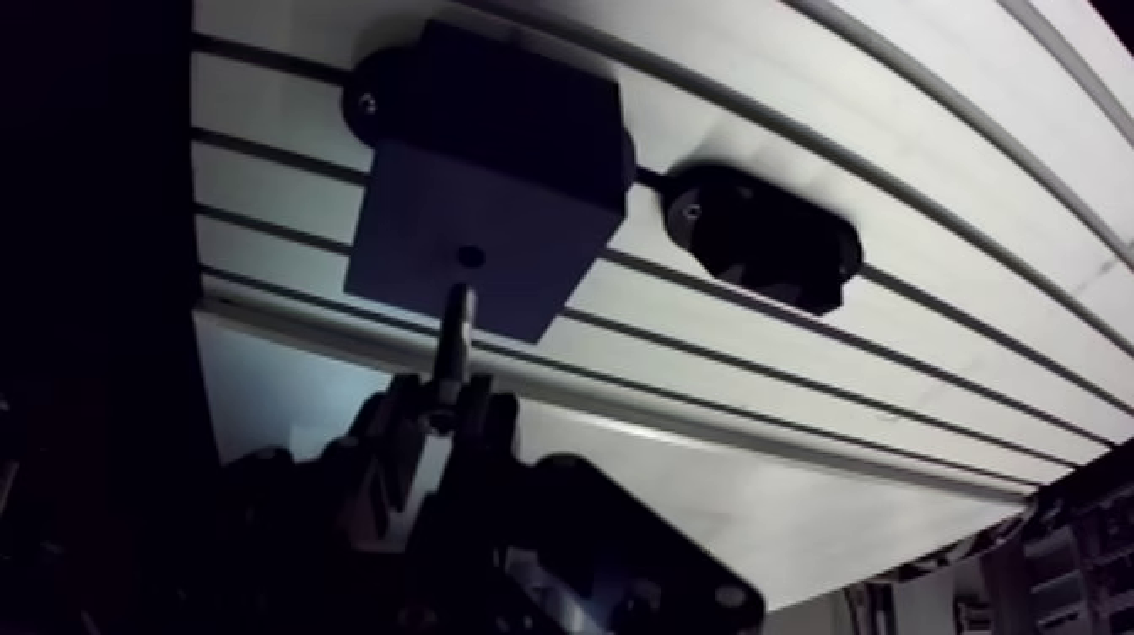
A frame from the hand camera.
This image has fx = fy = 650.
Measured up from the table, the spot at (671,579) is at 0.18 m.
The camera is 0.21 m above the table.
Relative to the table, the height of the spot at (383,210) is 0.07 m.
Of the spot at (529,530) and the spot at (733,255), the spot at (733,255) is lower.
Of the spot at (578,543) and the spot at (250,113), the spot at (578,543) is higher.
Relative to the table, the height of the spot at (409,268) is 0.07 m.
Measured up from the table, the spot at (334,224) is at 0.00 m.
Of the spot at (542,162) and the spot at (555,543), the spot at (542,162) is lower.
